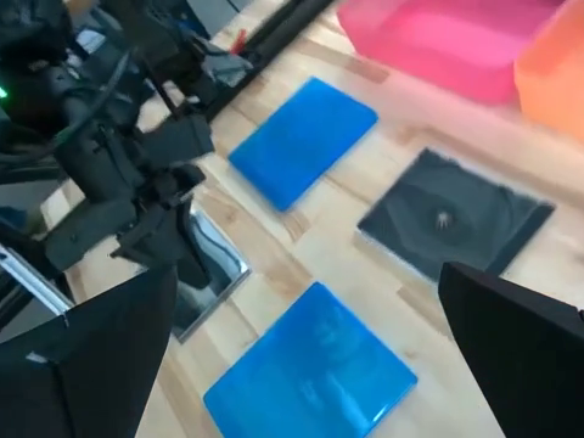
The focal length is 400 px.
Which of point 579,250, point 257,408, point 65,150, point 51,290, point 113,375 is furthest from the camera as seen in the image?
point 51,290

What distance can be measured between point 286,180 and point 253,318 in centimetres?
17.5

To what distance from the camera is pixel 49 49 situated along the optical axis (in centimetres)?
27.5

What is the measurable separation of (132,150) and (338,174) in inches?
10.24

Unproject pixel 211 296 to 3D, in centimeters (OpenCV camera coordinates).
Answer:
(-9.7, 9.3, 47.4)

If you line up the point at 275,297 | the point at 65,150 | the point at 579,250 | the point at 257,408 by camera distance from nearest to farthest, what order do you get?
1. the point at 65,150
2. the point at 579,250
3. the point at 257,408
4. the point at 275,297

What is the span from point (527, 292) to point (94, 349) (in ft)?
0.29

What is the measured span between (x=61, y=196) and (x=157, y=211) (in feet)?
1.72

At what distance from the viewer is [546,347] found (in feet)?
0.24

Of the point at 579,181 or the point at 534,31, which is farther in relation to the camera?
the point at 534,31

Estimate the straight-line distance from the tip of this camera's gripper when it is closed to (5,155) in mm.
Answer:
226

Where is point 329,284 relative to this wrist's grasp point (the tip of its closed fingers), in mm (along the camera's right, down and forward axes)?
(31, 51, 312)

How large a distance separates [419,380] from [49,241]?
0.31 m

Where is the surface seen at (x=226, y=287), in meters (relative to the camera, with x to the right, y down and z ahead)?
(-0.078, 0.082, 0.470)

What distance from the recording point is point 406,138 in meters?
0.47

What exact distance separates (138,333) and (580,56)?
1.709 ft

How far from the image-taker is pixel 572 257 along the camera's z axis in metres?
0.34

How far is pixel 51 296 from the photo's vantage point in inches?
21.67

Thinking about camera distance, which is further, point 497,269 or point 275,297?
point 275,297

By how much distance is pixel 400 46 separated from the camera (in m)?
0.49

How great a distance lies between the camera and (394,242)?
0.41 meters

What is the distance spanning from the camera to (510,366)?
83 millimetres

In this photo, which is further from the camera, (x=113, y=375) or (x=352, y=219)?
(x=352, y=219)

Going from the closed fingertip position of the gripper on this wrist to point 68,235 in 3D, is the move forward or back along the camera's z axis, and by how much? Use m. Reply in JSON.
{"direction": "forward", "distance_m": 0.124}

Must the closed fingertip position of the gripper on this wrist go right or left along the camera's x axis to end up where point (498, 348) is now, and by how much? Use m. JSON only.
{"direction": "right", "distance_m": 0.037}

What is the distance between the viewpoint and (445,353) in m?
0.35

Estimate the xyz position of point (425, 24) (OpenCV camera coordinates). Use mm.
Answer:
(182, -265, 540)
